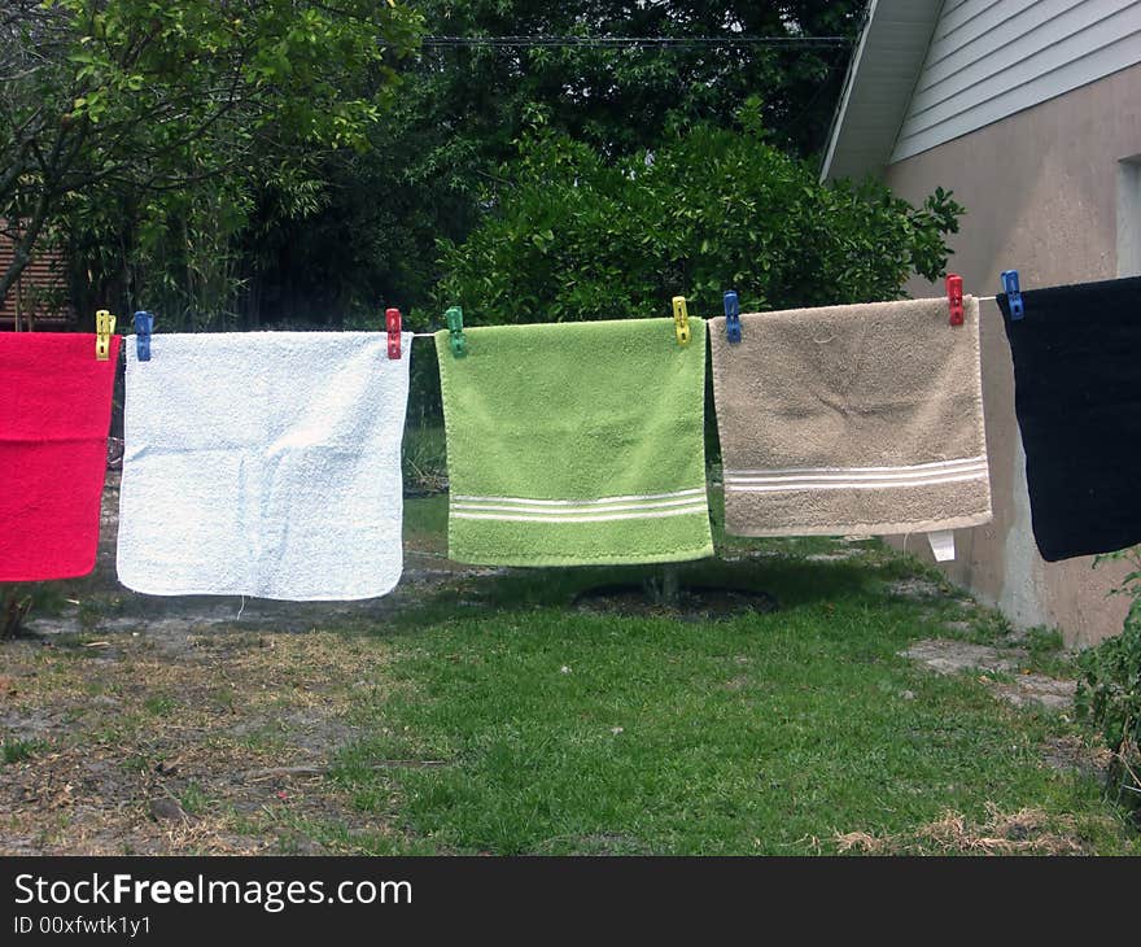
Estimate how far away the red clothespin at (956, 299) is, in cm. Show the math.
Endpoints: (953, 273), (957, 326)
True size ≈ 19.8 cm
Size in the image = √((957 − 953)² + (326 − 273)²) = 53 px
Focal length ≈ 1390 px
Depth = focal length × true size ÷ size in the image = 1390 × 19.8 ÷ 53 = 519.3 cm
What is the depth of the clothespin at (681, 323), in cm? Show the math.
Endpoints: (678, 296), (684, 344)
True size ≈ 19.3 cm
Size in the image = √((684 − 678)² + (344 − 296)²) = 48 px
Depth = focal length × true size ÷ size in the image = 1390 × 19.3 ÷ 48 = 558.9 cm
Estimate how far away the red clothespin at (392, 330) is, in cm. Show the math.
Endpoints: (394, 307), (393, 360)
True size ≈ 20.4 cm
Size in the image = √((394 − 393)² + (360 − 307)²) = 53 px
Depth = focal length × true size ÷ size in the image = 1390 × 20.4 ÷ 53 = 535.0 cm
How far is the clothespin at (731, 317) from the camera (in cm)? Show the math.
Endpoints: (729, 290), (735, 343)
True size ≈ 20.8 cm
Size in the image = √((735 − 729)² + (343 − 290)²) = 53 px
Depth = focal length × true size ÷ size in the image = 1390 × 20.8 ÷ 53 = 545.5 cm
